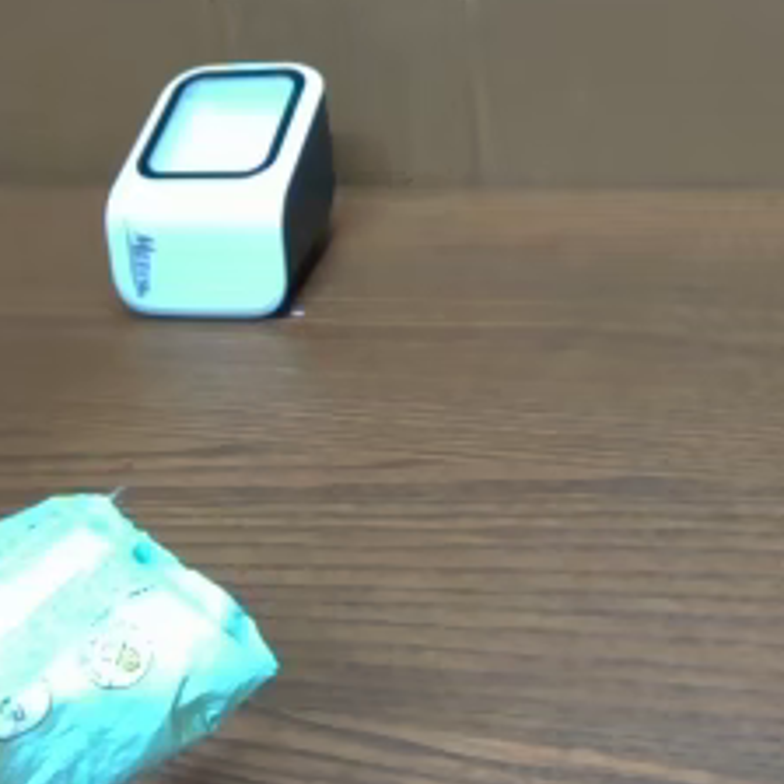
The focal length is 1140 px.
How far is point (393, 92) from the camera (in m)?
0.644
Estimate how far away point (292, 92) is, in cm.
56.8
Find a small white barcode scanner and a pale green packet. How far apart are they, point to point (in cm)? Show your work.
Small white barcode scanner: pixel (222, 194), depth ~ 52.2 cm
Pale green packet: pixel (82, 656), depth ~ 21.8 cm
Difference across the image ~ 10.5 cm
Depth difference = 52.2 - 21.8 = 30.4 cm
Total distance = sqrt(difference across the image**2 + depth difference**2) = sqrt(10.5**2 + 30.4**2) = 32.2 cm
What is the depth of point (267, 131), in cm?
54.8
